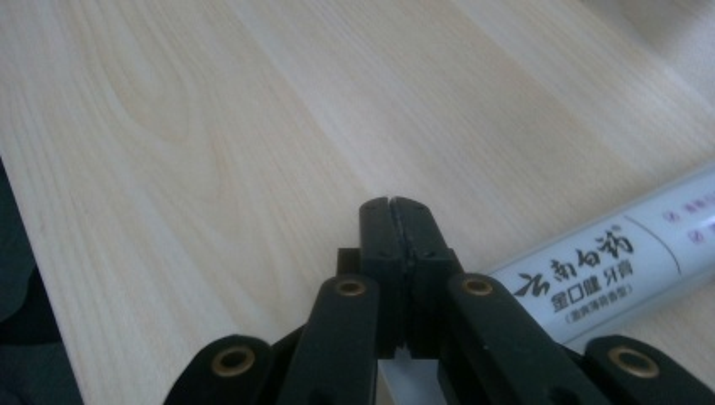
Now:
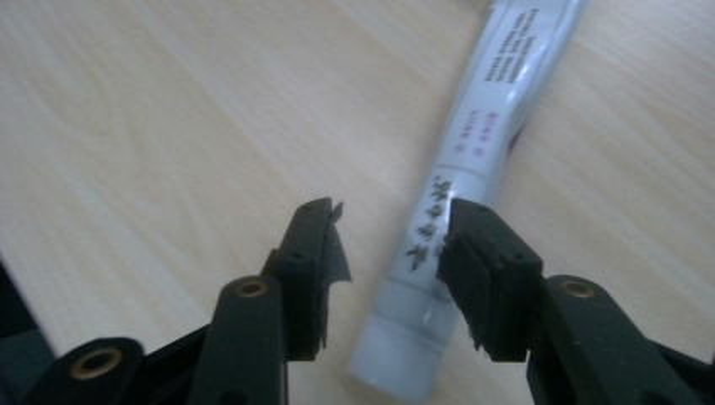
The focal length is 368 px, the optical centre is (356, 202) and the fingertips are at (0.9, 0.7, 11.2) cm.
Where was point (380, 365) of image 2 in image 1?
out of view
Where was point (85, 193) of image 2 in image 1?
[148, 211]
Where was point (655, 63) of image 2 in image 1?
out of view
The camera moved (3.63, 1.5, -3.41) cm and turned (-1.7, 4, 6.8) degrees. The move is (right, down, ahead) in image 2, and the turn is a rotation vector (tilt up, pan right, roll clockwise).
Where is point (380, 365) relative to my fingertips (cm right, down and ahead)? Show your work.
Match in image 1: out of view, so can't triangulate
Estimated depth ≈ 12.7 cm
Right of the camera = (x − centre x) × depth ÷ focal length = (380 − 356) × 12.7 ÷ 368 = 0.8 cm
Down from the camera = (y − centre y) × depth ÷ focal length = (365 − 202) × 12.7 ÷ 368 = 5.6 cm
From the fingertips = (right, down, depth) − fingertips = (0.8, 5.6, 12.7) − (0.9, 0.7, 11.2) = (-0.1, 4.9, 1.5) cm
If I closed now, would that point be between the fingertips? no
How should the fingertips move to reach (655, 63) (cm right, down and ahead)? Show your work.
Match in image 1: out of view, so can't triangulate
Estimated depth ≈ 17.8 cm
Right of the camera ≈ 14.6 cm
Down from the camera ≈ -6.8 cm
From the fingertips = (right, down, depth) − fingertips = (14.6, -6.8, 17.8) − (0.9, 0.7, 11.2) = (13.7, -7.5, 6.6) cm
If I closed now, would that point be between the fingertips? no
